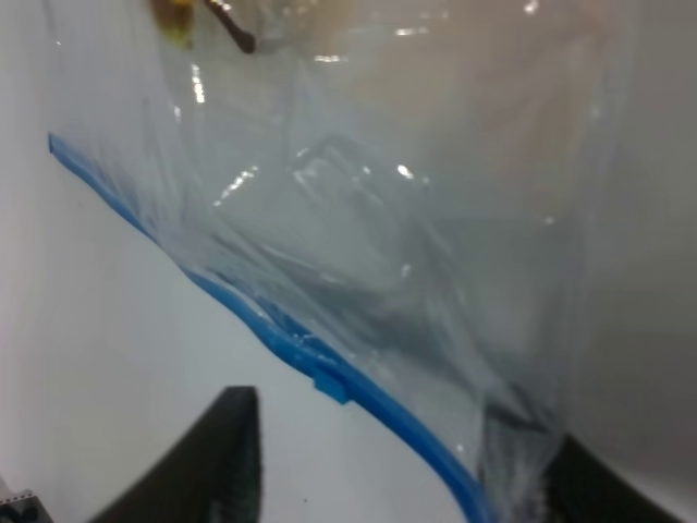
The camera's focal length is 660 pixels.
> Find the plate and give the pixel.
Plate not visible
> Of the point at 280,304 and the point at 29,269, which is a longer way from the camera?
The point at 29,269
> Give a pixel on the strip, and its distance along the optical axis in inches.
272,327, 7.8 inches
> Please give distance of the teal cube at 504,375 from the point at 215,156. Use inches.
Teal cube not visible
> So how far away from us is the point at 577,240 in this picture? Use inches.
~4.9 inches
